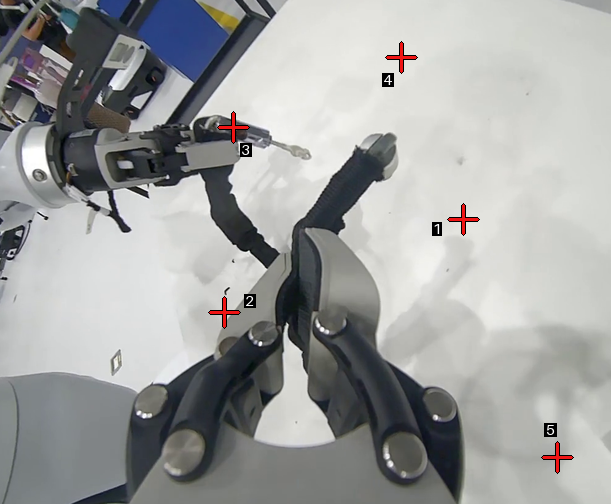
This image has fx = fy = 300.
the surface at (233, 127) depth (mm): 262
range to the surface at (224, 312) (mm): 403
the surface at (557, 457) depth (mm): 178
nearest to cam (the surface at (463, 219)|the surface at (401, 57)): surface at (463, 219)
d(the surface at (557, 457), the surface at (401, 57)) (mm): 420
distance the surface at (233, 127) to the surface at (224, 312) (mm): 245
